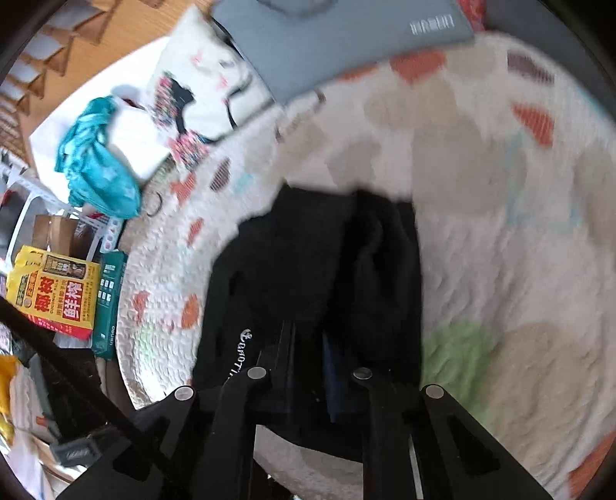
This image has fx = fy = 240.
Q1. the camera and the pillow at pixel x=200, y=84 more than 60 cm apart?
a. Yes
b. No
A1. b.

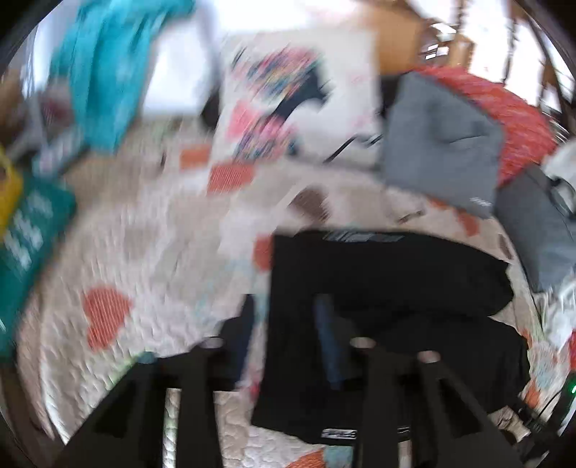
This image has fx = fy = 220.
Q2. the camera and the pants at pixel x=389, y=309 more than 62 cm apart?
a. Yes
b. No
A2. b.

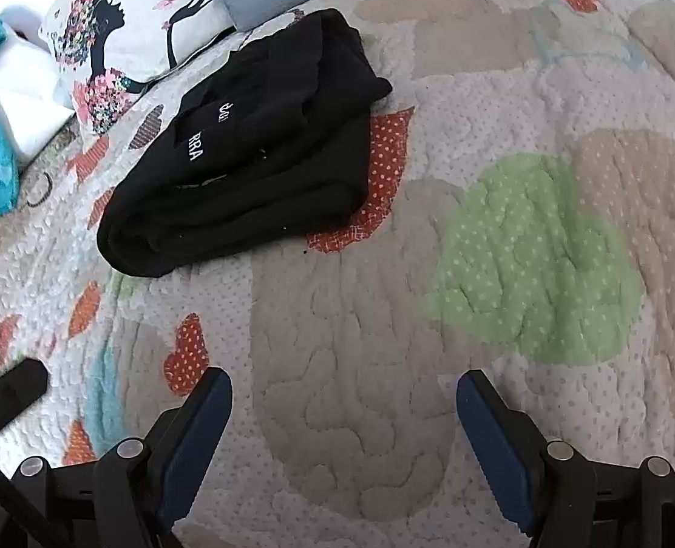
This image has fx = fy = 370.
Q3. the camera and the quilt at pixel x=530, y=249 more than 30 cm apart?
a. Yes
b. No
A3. b.

